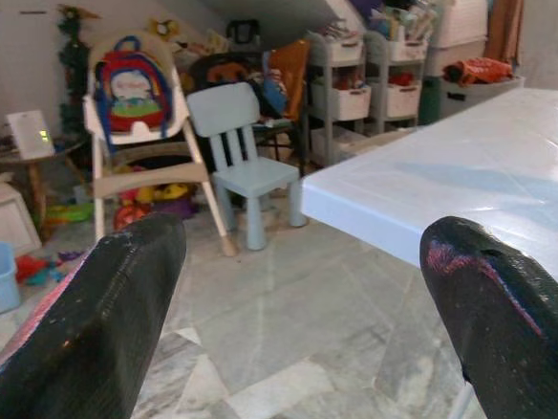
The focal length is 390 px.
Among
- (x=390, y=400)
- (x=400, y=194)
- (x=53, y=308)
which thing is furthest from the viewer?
(x=390, y=400)

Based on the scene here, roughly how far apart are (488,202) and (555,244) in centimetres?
9.1

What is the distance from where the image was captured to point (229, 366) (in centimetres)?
112.4

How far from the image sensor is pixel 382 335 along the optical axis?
118.8cm

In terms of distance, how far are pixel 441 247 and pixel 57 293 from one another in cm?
7.9

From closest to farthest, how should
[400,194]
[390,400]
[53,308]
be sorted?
1. [53,308]
2. [400,194]
3. [390,400]

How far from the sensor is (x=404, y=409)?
975mm

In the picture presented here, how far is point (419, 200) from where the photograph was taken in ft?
1.49

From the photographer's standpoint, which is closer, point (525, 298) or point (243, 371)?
point (525, 298)

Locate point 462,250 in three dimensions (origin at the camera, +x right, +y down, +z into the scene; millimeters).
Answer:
(39, 9, 82)

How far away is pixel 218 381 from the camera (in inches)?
42.68

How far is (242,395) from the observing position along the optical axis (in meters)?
1.04

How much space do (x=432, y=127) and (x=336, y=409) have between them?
72.4 centimetres

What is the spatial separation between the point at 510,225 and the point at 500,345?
387mm

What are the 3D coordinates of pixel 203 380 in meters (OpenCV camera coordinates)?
(-0.210, 0.478, 1.090)

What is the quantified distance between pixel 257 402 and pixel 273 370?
0.346ft

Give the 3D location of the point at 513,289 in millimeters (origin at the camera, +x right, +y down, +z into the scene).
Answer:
(40, 14, 66)

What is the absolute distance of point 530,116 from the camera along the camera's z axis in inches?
31.49

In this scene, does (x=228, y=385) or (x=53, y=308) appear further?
(x=228, y=385)

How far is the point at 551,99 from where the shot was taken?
88.1cm

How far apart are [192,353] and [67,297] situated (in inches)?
47.65

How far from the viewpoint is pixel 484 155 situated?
57.7 cm

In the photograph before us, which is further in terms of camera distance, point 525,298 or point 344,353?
point 344,353
